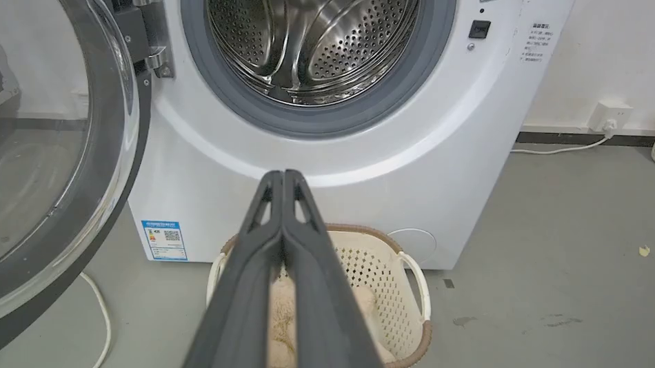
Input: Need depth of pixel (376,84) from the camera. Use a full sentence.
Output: From the viewpoint of this photo, pixel (376,84) is 20 inches away.
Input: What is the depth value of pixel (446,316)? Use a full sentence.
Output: In camera coordinates, pixel (446,316) has a depth of 26 inches.
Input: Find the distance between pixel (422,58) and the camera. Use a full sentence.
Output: The distance between the lens and pixel (422,58) is 18 inches.
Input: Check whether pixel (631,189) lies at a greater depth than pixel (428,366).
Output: yes
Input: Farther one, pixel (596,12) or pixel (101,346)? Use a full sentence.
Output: Of pixel (596,12) and pixel (101,346), the one farther from the camera is pixel (596,12).
